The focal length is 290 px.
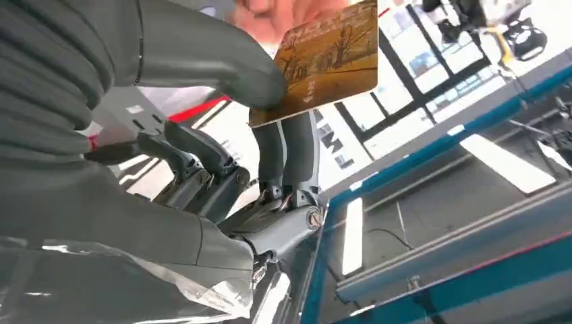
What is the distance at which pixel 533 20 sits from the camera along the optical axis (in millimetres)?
1476

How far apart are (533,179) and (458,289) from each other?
3.370 feet

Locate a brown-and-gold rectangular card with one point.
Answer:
(324, 60)

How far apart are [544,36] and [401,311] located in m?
1.790

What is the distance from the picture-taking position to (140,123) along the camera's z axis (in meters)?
1.014

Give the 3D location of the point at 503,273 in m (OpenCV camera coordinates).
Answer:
(1.219, 0.618, 1.625)

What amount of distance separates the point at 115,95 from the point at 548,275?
222.9cm

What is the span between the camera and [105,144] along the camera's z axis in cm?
101.4

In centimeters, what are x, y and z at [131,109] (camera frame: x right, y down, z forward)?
(-54.7, -19.2, 102.5)

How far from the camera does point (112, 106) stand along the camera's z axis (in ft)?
3.212

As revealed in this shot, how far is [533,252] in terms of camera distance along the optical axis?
1.551 m

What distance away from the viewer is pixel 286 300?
2.568m

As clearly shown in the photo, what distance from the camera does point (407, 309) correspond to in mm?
1910

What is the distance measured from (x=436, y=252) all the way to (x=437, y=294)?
29.4 centimetres

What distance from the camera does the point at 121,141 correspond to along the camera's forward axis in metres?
0.992
